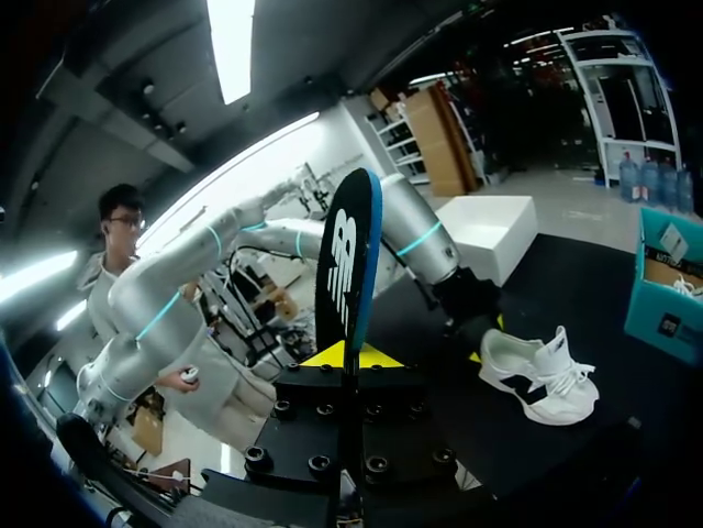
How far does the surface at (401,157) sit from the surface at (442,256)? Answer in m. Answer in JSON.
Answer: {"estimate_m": 5.07}
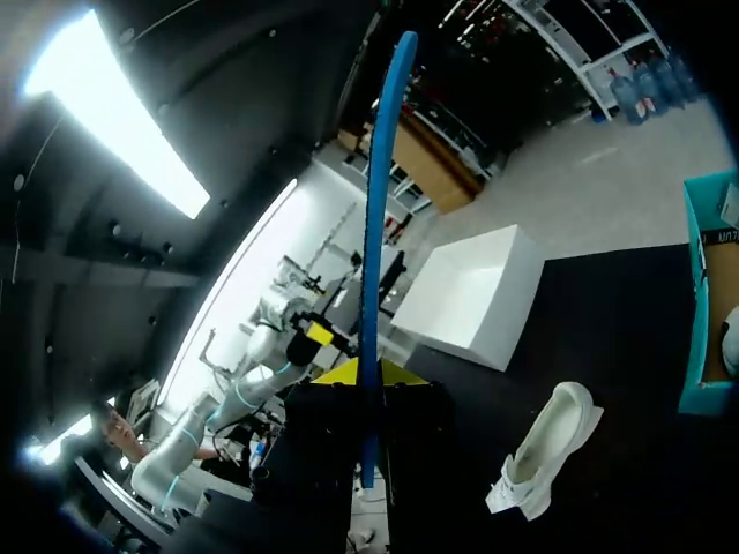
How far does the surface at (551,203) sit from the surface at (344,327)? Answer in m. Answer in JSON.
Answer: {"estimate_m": 1.99}
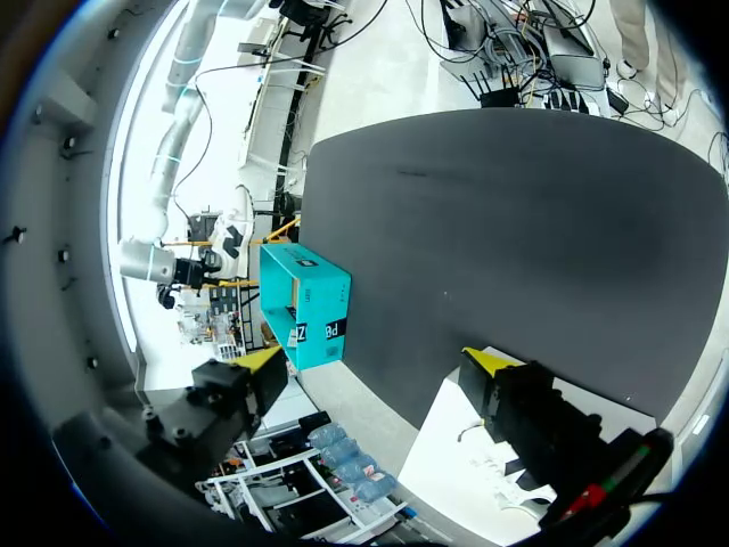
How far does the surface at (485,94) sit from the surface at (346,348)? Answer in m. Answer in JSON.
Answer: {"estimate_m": 1.24}
